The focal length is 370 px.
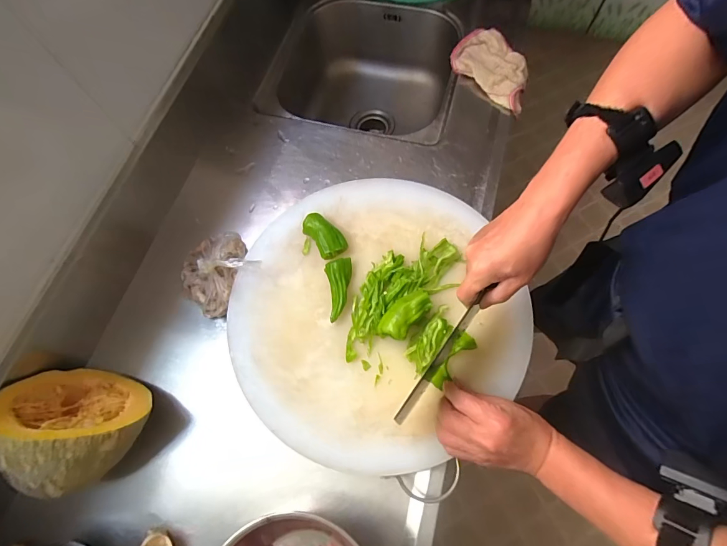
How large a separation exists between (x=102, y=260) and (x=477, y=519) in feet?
3.885

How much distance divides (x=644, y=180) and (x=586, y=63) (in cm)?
157.9

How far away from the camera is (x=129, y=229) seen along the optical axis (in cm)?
62.6

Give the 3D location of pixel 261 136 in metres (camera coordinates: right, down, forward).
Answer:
(-0.189, -0.253, 0.683)

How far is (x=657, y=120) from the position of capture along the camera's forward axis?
1.085 ft

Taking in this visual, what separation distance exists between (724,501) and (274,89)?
33.27 inches

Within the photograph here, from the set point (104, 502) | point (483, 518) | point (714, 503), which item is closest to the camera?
point (714, 503)

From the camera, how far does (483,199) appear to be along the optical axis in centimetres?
59.4

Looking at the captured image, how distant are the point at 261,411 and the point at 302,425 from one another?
5.7 centimetres

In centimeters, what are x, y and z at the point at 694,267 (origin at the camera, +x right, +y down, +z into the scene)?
(22.9, -0.4, 25.4)

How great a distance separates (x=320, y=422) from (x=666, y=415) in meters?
0.359

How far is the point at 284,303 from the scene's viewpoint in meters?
0.520

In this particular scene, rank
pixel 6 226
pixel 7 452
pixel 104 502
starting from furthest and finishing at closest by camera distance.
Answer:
1. pixel 6 226
2. pixel 104 502
3. pixel 7 452

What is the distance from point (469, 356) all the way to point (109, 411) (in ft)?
1.484

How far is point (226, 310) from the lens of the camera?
0.533m

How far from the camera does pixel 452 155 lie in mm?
631

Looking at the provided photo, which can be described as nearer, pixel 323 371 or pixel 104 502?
pixel 323 371

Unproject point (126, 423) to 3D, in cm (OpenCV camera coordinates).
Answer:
(-26.8, 17.0, 41.4)

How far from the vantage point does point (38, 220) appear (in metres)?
0.598

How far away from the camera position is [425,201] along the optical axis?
22.38 inches

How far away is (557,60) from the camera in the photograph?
61.18 inches

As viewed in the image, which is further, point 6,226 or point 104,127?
point 6,226
